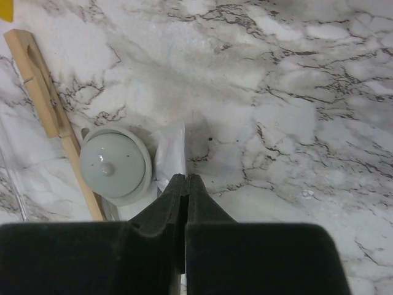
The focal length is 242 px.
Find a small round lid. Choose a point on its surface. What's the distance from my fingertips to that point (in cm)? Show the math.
Where the fingertips would meet: pixel (188, 180), depth ~ 14.9 cm
Small round lid: pixel (115, 164), depth ~ 18.5 cm
Forward = object depth - fingertip depth = 18.5 - 14.9 = 3.6 cm
Right of the fingertips ~ -5.7 cm
Down from the fingertips ~ -0.7 cm
Straight-line distance = sqrt(forward**2 + right**2 + down**2) = sqrt(3.6**2 + (-5.7)**2 + (-0.7)**2) = 6.8 cm
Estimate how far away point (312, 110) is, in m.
0.162
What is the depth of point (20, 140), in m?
0.236
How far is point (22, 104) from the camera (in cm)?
22.4
